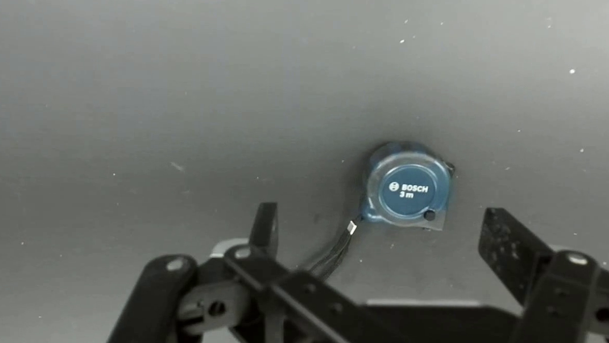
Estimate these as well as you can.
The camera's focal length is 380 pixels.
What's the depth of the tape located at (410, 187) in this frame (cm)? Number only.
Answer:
26
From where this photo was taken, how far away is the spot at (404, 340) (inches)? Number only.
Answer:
3
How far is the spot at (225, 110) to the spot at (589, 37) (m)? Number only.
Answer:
0.26
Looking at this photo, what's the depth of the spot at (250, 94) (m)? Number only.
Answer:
0.28
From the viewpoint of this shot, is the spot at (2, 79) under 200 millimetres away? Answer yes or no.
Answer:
No
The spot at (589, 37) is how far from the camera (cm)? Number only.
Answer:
26
